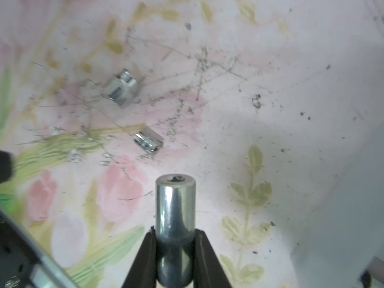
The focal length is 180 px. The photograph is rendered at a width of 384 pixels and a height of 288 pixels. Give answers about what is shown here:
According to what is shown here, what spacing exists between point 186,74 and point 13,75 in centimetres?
29.9

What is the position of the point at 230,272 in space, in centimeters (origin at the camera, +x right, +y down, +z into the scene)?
(3.5, 11.1, 17.3)

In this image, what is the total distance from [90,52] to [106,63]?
0.03 metres

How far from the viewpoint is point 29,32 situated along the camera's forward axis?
0.26 m

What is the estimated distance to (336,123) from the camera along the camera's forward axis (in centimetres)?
16.4

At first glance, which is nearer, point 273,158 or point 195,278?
point 195,278

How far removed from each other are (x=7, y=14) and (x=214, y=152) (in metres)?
0.42

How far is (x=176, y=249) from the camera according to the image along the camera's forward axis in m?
0.08

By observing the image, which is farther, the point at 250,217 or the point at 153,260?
the point at 250,217

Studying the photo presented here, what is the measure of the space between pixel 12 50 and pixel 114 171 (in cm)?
28.2

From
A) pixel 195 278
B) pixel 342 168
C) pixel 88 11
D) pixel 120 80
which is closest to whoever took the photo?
pixel 195 278

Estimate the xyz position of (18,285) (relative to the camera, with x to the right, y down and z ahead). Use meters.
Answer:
(-0.228, 0.174, 0.214)

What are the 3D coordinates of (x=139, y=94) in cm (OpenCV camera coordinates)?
(-6.4, -5.6, 20.7)

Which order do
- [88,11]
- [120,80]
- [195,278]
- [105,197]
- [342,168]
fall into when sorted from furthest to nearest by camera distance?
[88,11] → [105,197] → [120,80] → [342,168] → [195,278]

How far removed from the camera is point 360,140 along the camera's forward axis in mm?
160

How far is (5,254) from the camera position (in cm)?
22.1

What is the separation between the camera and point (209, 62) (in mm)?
191

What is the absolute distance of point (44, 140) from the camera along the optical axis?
235 mm

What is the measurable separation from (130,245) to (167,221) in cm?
15.0

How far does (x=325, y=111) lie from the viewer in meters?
0.17

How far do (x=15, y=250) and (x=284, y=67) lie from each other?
38.7 cm

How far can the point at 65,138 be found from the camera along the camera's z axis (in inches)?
8.95
